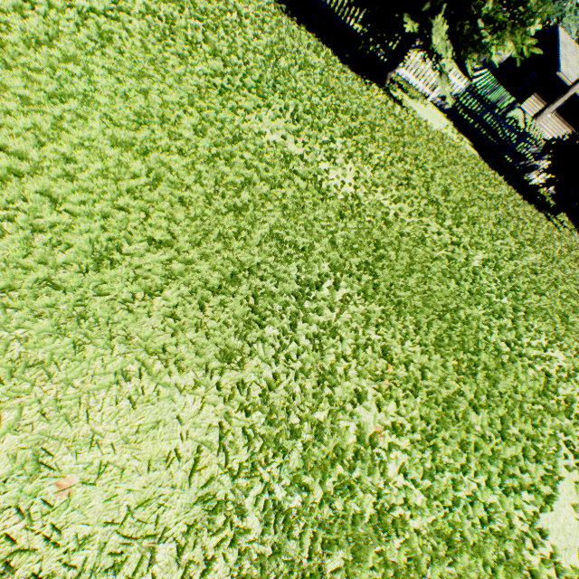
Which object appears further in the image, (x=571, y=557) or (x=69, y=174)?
(x=571, y=557)

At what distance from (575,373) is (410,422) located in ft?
15.4

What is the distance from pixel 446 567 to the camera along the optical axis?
2367 millimetres

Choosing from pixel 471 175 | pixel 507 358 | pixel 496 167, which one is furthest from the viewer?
pixel 496 167

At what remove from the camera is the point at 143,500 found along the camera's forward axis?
1.69 meters

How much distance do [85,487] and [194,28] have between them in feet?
22.1

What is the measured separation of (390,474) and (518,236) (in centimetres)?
861

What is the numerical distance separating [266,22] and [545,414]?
9.87 meters

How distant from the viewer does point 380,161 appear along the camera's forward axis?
6.25 meters

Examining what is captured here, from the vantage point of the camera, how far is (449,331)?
160 inches

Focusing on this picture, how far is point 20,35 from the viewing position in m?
3.04

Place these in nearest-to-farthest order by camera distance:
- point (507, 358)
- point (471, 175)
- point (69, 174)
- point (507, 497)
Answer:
point (69, 174)
point (507, 497)
point (507, 358)
point (471, 175)

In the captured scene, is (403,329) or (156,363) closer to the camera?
(156,363)

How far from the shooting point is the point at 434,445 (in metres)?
2.90

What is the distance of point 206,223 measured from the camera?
2.95 m

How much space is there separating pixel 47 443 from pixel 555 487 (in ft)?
16.7

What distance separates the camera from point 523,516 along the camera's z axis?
3.03 metres

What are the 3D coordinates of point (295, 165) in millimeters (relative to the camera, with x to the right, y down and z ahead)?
(89, -1877, 4367)

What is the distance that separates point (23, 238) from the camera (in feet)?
6.84

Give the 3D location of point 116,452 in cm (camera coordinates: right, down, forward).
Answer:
(-104, 98, 174)

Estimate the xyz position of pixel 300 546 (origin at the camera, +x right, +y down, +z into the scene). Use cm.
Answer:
(8, 171, 192)

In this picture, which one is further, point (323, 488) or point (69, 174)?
point (69, 174)

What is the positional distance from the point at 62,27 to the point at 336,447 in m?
5.53
